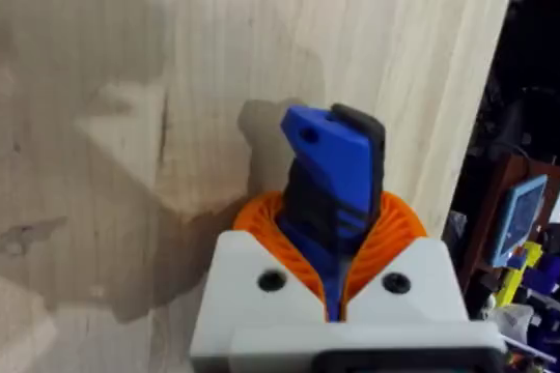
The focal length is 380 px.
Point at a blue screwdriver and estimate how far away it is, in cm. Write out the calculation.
Pixel: (326, 155)
Edge pixels: (283, 210), (378, 215)
Apparent span = √((378 − 283)² + (215 − 210)²) = 95 px
Real span ≈ 4.3 cm
Depth = focal length × real span / apparent span = 380 × 4.3 / 95 = 17.2 cm
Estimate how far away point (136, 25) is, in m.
0.128
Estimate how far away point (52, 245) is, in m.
0.131
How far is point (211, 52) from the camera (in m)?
0.151
